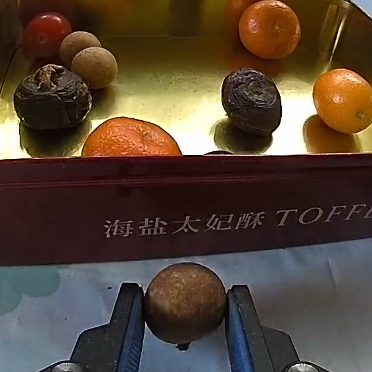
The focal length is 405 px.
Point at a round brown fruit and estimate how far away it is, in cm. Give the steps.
Position in the image: (184, 304)
Endpoints: (164, 268), (204, 335)
Size in the image = √((204 - 164)² + (335 - 268)²) = 78 px
Actual size ≈ 2.3 cm
Depth = focal length · actual size / size in the image = 405 · 2.3 / 78 = 11.9 cm
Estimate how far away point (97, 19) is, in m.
0.25
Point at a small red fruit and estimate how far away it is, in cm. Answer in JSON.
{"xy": [46, 33], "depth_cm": 22.1}
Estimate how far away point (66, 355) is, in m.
0.12
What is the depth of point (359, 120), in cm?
20.2
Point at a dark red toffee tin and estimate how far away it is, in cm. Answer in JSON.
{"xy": [207, 216], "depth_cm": 13.7}
